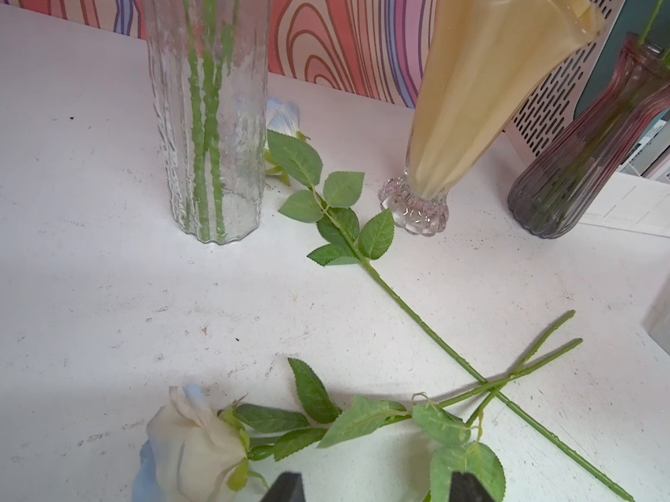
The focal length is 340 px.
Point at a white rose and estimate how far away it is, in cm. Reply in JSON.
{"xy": [193, 453], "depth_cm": 16.9}
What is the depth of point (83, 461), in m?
0.20
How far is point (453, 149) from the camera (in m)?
0.33
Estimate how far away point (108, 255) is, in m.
0.27
